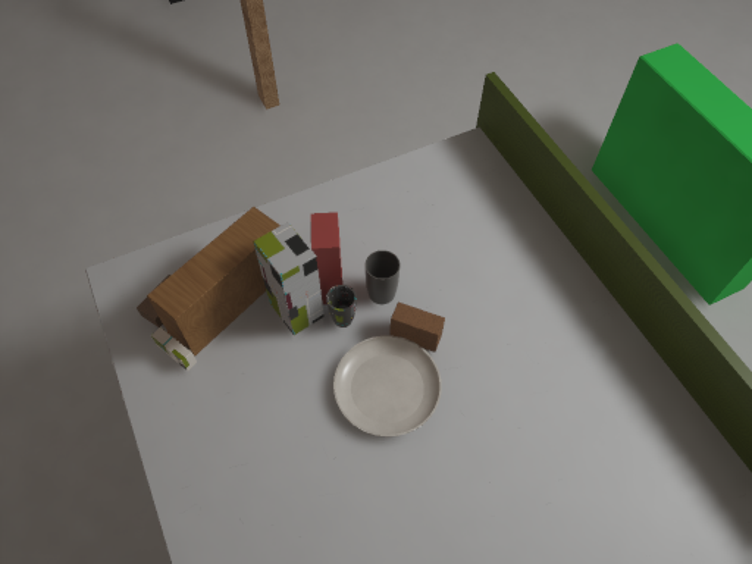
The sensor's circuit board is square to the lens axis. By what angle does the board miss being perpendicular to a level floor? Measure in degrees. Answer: 58
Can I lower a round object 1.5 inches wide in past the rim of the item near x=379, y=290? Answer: yes
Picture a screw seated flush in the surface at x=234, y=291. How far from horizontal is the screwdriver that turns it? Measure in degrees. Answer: 0
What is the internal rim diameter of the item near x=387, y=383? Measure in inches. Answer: 6.8
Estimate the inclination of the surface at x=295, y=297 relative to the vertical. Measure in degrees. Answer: 0
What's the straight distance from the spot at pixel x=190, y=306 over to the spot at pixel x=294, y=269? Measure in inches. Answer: 7.1
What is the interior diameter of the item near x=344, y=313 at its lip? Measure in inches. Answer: 1.7
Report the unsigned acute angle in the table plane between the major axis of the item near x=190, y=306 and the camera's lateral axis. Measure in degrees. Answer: 50
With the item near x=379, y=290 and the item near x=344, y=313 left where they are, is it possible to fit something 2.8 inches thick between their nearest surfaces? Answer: no
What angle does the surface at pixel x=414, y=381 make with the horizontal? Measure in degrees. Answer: 1
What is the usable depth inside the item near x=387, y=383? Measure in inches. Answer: 0.7
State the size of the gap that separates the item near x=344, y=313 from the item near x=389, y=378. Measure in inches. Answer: 1.7
